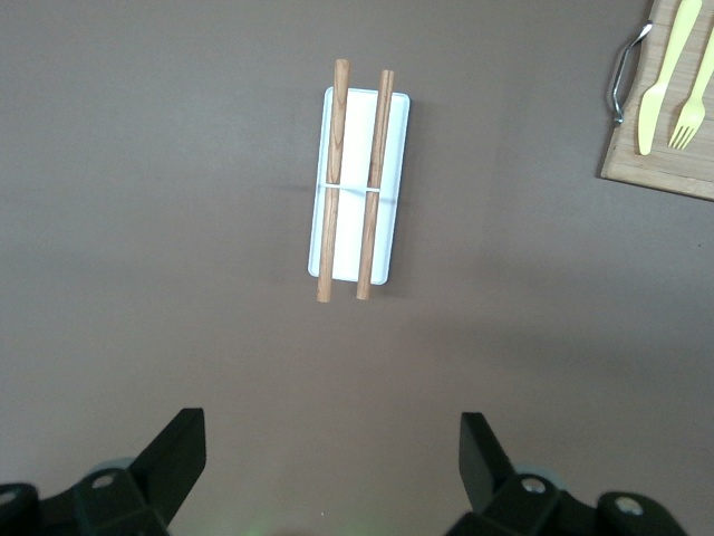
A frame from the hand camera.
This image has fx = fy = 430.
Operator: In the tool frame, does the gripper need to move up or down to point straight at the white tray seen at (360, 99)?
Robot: up
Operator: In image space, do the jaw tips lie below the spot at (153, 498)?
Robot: no
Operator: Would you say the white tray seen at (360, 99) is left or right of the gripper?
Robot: right
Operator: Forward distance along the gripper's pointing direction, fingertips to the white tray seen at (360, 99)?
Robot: approx. 37.4 centimeters
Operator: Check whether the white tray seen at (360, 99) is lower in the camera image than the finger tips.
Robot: no
